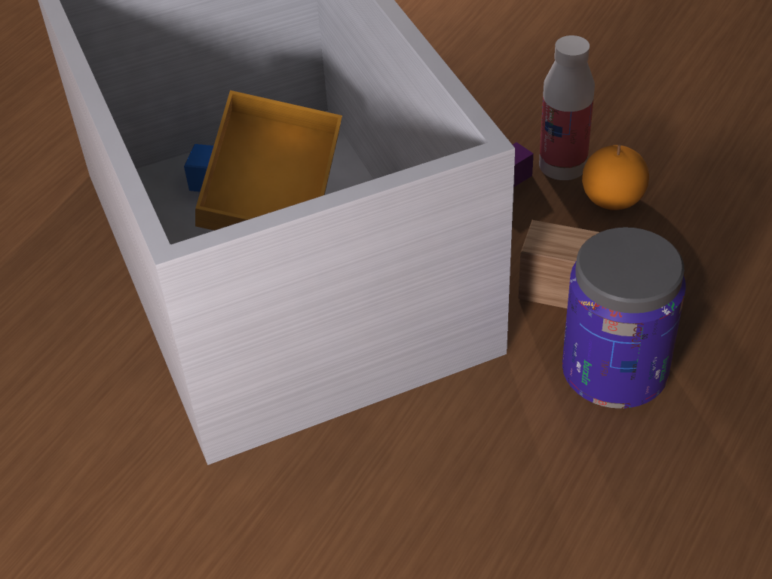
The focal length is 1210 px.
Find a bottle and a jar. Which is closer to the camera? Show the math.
Bottle: pixel (567, 111), depth ~ 108.5 cm
Jar: pixel (623, 317), depth ~ 87.6 cm
Compare the depths: 87.6 < 108.5
Answer: jar
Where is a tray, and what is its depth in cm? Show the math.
Position in the image: (265, 160)
Endpoints: (210, 157), (326, 184)
Span in pixels = sqrt((326 - 210)**2 + (184 - 157)**2) = 119 px
Actual span ~ 10.0 cm
Depth = focal length * actual span / span in pixels = 1210 * 10.0 / 119 = 101.7 cm
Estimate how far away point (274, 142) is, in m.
1.036
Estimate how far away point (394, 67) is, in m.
0.984
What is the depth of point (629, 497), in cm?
89.7
